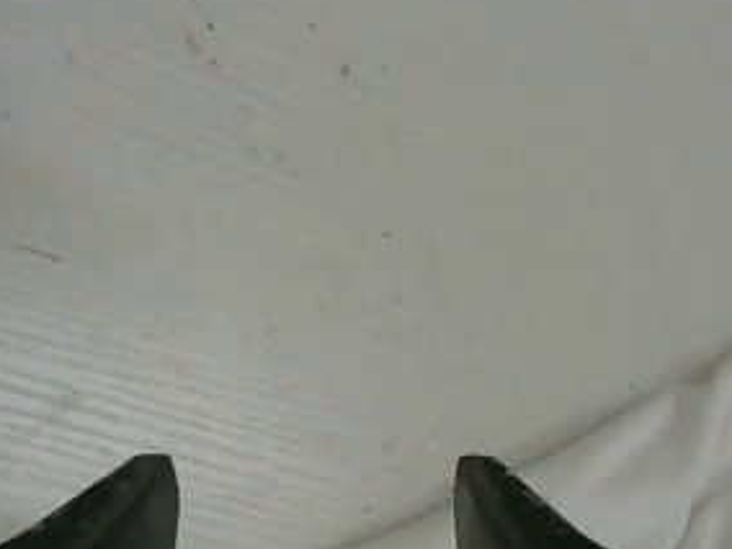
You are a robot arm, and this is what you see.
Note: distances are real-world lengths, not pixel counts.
Q: How far is point (264,336) away from point (99,382)? No need to be exact. Reply in plain English.
A: A straight line from point (264,336) to point (99,382) would be 4 cm long.
Q: Need depth of point (91,501) from the camera. No need to be exact. Reply in plain English.
A: Seen from the camera, point (91,501) lies at a depth of 12 cm.
Q: What's the camera-distance offset of point (674,114) beyond point (452,382)? No need to be exact. Reply in plain English.
A: The depth gap between point (452,382) and the farther point (674,114) is 8 cm.
